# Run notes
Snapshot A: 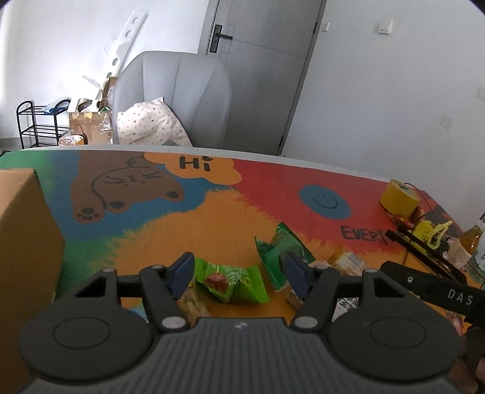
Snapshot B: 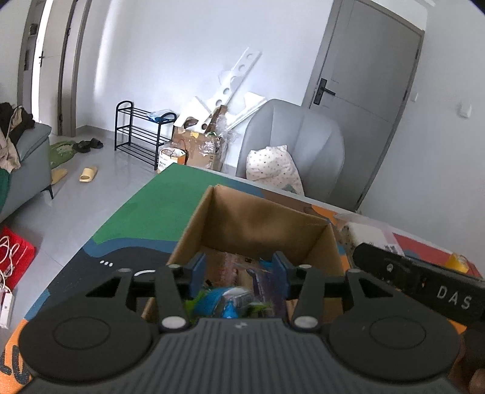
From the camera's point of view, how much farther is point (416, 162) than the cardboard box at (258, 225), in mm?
951 mm.

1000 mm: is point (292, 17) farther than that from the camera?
Yes.

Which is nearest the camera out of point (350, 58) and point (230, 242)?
Point (230, 242).

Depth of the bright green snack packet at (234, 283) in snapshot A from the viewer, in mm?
173 mm.

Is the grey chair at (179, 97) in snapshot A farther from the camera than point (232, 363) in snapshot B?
Yes.

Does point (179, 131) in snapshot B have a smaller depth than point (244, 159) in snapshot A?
No.

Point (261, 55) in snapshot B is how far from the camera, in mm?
1574 mm.

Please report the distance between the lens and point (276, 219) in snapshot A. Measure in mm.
293 mm.

